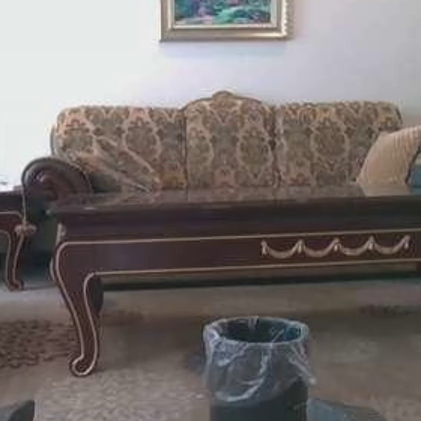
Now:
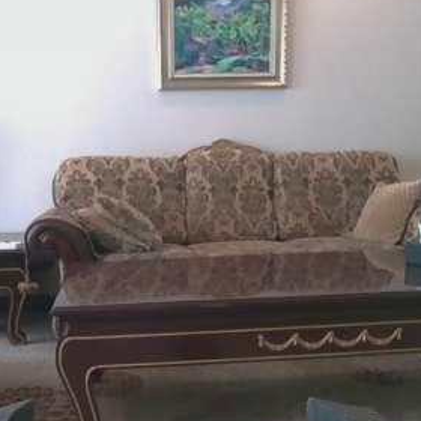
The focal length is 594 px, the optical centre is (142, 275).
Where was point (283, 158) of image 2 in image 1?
[284, 108]
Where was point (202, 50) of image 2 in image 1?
[202, 0]
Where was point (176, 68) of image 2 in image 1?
[176, 19]
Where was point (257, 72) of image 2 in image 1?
[258, 24]
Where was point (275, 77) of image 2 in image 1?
[277, 28]
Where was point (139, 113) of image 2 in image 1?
[138, 65]
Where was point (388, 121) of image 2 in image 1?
[391, 73]
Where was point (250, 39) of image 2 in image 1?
out of view
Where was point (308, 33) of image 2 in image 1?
out of view
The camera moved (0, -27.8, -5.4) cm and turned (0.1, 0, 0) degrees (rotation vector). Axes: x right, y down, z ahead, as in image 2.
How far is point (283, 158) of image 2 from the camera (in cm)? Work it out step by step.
In image 1: (284, 108)
Lens distortion: small
Corrected for the turn = (284, 108) rotated by (-0.1, 0, 0) degrees = (284, 109)
Parallax in y = 109 - 158 = -49 px
Pixels from centre = 109 - 275 = -166 px
Depth = (focal length * move down - pixels from centre * move ahead) / parallax = (594 * (-27.8) - (-166) * (-5.4)) / (-49) = (-16513.2 - 896.4) / (-49) = -17409.6 / (-49) = 355.3 cm
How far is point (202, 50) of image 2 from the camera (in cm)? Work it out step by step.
In image 1: (202, 0)
Lens distortion: small
Corrected for the turn = (202, 0) rotated by (-0.1, 0, 0) degrees = (202, 1)
Parallax in y = 1 - 50 = -49 px
Pixels from centre = 1 - 275 = -274 px
Depth = (focal length * move down - pixels from centre * move ahead) / parallax = (594 * (-27.8) - (-274) * (-5.4)) / (-49) = (-16513.2 - 1479.6) / (-49) = -17992.8 / (-49) = 367.2 cm
